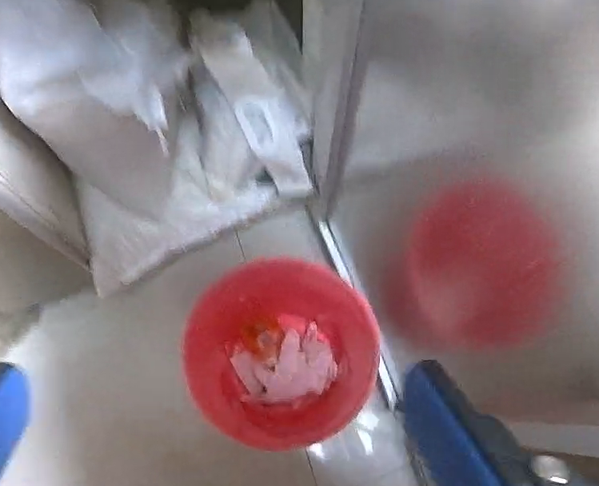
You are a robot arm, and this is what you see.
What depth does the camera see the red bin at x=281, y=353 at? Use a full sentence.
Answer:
In this image, the depth of the red bin at x=281, y=353 is roughly 0.685 m.
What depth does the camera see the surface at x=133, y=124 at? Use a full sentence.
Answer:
In this image, the depth of the surface at x=133, y=124 is roughly 0.480 m.
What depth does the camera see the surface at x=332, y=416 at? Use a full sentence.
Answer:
In this image, the depth of the surface at x=332, y=416 is roughly 0.553 m.
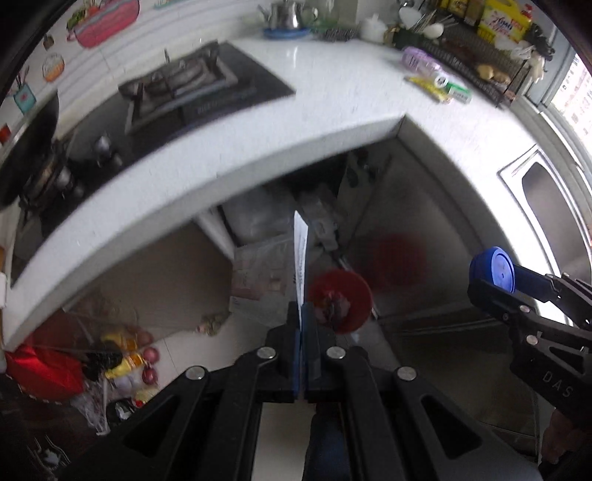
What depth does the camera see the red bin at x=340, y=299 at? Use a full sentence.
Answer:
In this image, the depth of the red bin at x=340, y=299 is roughly 0.909 m.
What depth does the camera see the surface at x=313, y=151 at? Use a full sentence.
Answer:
In this image, the depth of the surface at x=313, y=151 is roughly 0.268 m.
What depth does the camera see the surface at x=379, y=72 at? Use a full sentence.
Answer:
In this image, the depth of the surface at x=379, y=72 is roughly 0.327 m.
